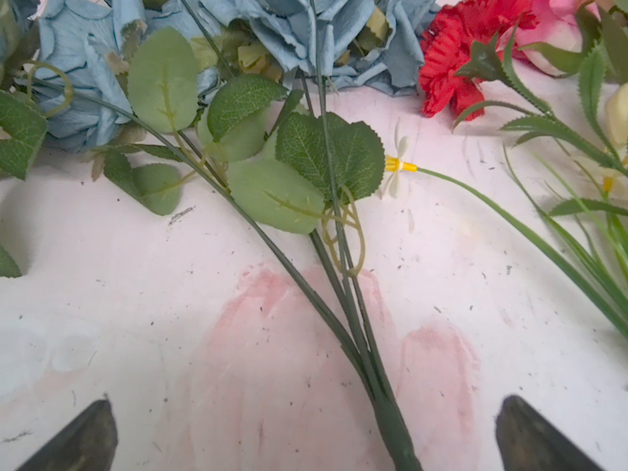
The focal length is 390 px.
(1) How long is a straight line from the fingertips to the blue-grey flowers near x=288, y=0?
Solution: roughly 18 cm
